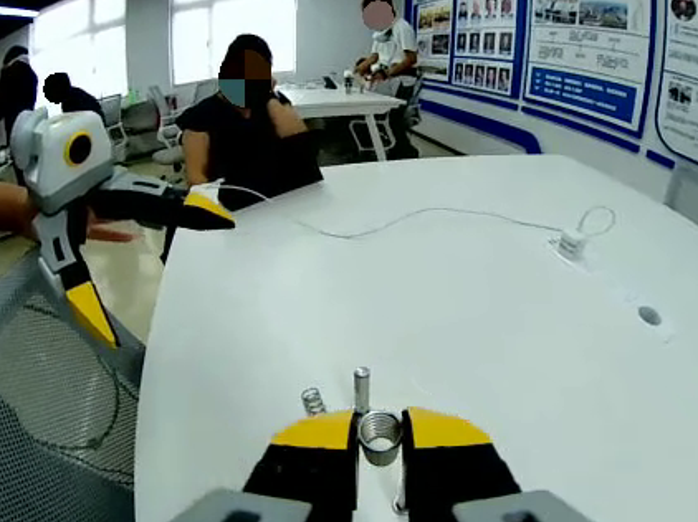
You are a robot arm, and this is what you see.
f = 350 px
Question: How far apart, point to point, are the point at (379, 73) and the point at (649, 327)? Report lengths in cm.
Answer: 259.6

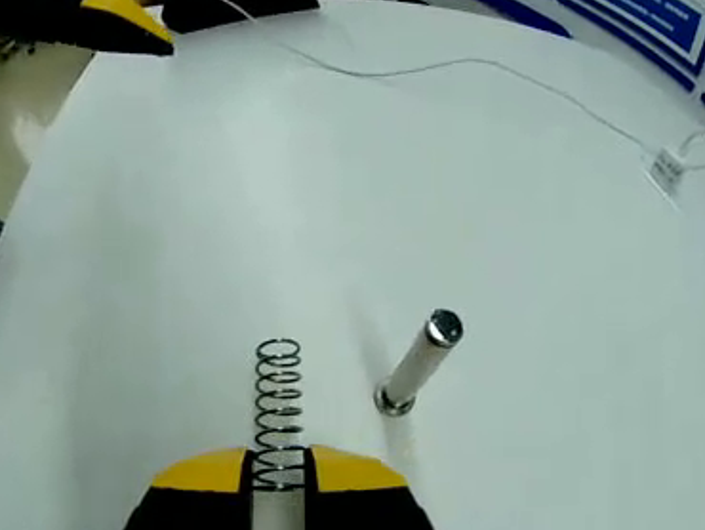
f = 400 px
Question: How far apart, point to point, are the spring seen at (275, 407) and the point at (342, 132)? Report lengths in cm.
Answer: 20.1

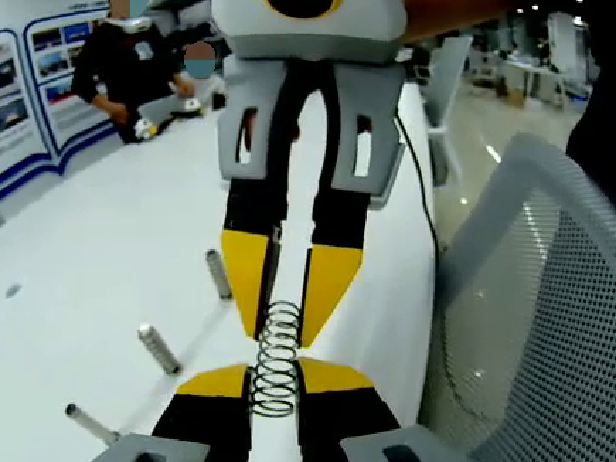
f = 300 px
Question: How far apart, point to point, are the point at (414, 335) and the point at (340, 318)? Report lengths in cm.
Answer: 6.9

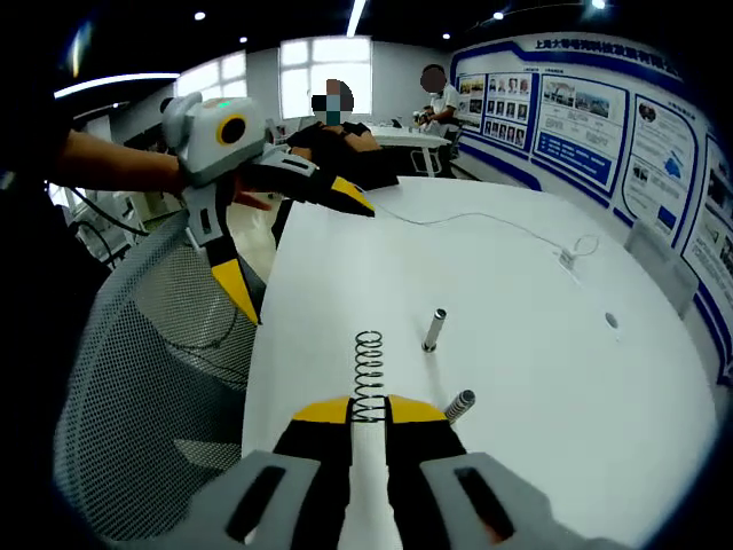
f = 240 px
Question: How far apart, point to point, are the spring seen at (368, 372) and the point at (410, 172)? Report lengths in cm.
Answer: 242.2

